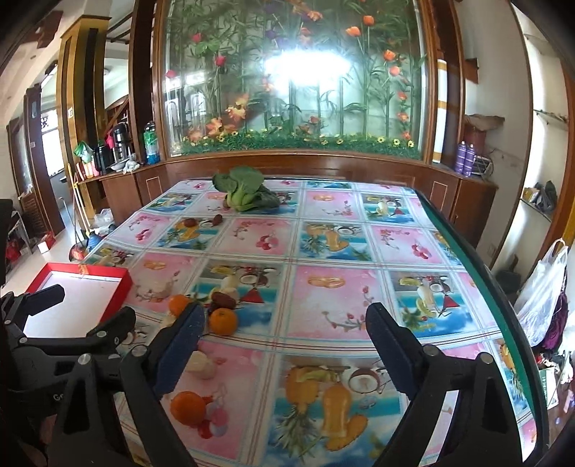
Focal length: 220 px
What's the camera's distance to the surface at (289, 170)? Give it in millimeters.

About 1272 mm

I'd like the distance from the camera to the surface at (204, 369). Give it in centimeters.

About 18.9 cm

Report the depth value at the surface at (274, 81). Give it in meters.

About 1.063 m

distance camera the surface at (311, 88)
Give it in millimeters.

About 1077 mm

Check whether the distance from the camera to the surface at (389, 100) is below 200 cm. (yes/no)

Yes

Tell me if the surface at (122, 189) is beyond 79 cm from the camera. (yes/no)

Yes

